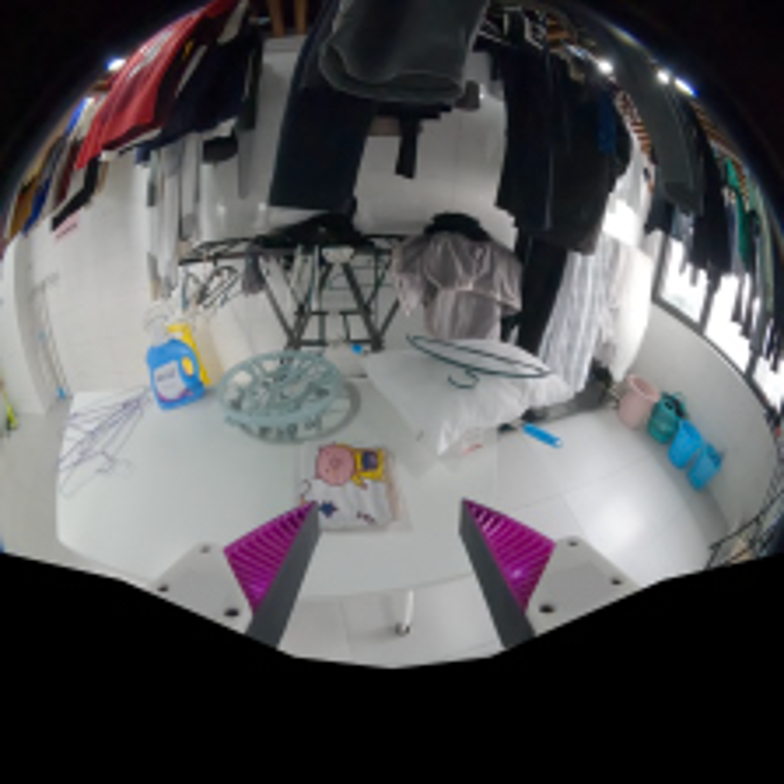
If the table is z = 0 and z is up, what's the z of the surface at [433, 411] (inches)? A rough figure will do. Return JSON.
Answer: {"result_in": 4}
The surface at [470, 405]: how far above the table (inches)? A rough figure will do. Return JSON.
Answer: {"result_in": 5}
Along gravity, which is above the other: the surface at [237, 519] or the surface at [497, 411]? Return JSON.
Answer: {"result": "surface at [497, 411]"}
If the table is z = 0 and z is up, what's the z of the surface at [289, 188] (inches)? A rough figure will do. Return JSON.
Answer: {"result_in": 20}
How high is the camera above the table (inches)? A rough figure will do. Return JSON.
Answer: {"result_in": 18}
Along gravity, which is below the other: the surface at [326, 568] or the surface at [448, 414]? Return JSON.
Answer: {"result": "surface at [326, 568]"}
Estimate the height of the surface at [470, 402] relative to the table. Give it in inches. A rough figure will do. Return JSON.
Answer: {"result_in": 5}
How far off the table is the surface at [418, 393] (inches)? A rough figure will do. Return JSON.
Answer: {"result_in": 4}
